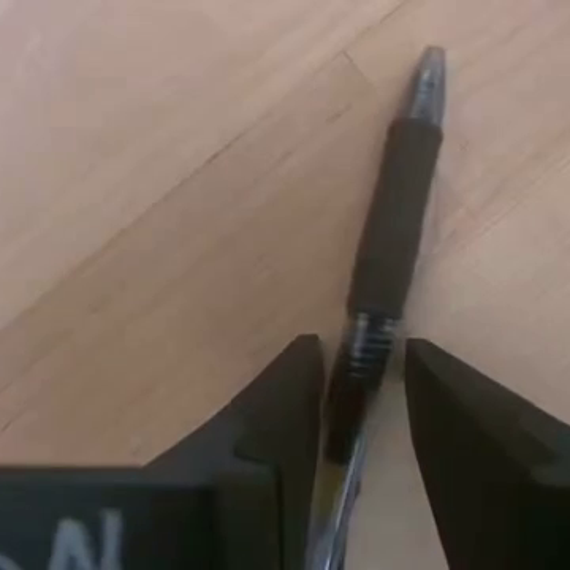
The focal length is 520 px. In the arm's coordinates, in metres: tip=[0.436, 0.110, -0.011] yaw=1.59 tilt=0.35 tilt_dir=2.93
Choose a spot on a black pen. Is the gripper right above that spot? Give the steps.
Black pen: at (391, 222)
Spot straight below the gripper: (356, 371)
Error right in the picture ≈ 0.005 m
Error up in the picture ≈ 0.030 m
Picture right, in the arm's axes = (cos(yaw), sin(yaw)) = (cos(1.59), sin(1.59)) = (-0.019, 1.000)
Picture up, in the arm's axes = (-sin(yaw), cos(yaw)) = (-1.000, -0.019)
Move = error right · picture right + error up · picture up = 0.005 · (-0.019, 1.000) + 0.030 · (-1.000, -0.019) = (-0.030, 0.004) m
Goal = tip + move = (0.436, 0.110) + (-0.030, 0.004) = (0.406, 0.114) m
Length of the move = √((-0.030)² + 0.004²) = 0.030 m
Lined up (within 0.02 m)? 0.030 ≥ 0.02, so no
